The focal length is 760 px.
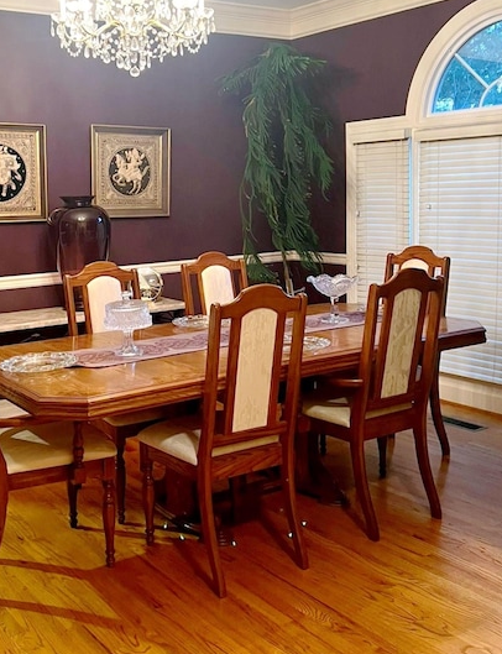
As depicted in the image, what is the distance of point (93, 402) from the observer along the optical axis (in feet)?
8.14

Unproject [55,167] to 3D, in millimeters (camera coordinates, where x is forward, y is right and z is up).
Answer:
(4776, -1258, 1023)

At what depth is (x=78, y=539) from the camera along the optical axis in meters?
3.18

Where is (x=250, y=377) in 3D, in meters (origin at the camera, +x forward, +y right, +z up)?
(2.75, 0.00, -0.18)

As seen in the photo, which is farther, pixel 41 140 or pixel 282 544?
pixel 41 140

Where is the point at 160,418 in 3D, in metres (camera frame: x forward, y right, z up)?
(3.43, -0.41, -0.40)

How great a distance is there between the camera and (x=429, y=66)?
481cm

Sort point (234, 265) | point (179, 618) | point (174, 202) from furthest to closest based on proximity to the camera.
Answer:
point (174, 202), point (234, 265), point (179, 618)

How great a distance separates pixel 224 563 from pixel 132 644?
598mm

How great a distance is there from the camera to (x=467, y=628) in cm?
259

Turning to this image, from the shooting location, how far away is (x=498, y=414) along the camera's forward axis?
4.81 meters

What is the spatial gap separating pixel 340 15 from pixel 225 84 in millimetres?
941

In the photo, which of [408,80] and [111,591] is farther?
[408,80]

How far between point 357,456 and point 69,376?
1.21 m

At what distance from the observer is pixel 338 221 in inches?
224

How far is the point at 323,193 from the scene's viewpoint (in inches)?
226

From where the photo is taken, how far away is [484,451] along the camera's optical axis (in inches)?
165

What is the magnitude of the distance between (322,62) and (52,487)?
3.24 metres

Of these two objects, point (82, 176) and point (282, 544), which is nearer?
point (282, 544)

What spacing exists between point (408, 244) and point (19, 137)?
263 cm

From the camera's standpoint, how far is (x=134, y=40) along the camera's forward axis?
327 centimetres

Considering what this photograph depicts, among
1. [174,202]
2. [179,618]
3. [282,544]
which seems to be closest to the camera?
[179,618]

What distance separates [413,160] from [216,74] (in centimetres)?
155
